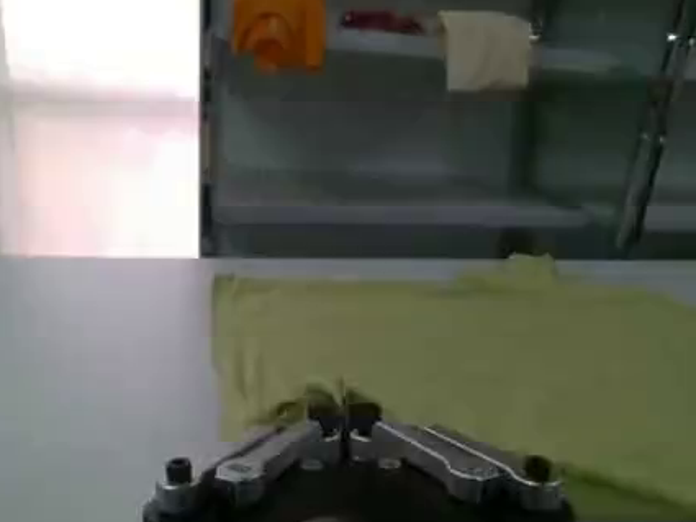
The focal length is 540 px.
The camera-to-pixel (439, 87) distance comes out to 1.5 metres.
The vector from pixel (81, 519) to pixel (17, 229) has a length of 1.6 metres.
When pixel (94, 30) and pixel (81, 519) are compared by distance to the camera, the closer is pixel (81, 519).
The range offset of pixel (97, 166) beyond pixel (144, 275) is 1.0 metres.
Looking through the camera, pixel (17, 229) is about 1.6 metres away.
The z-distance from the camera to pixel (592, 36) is 1.5 metres.
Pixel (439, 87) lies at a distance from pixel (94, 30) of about 1.0 metres.
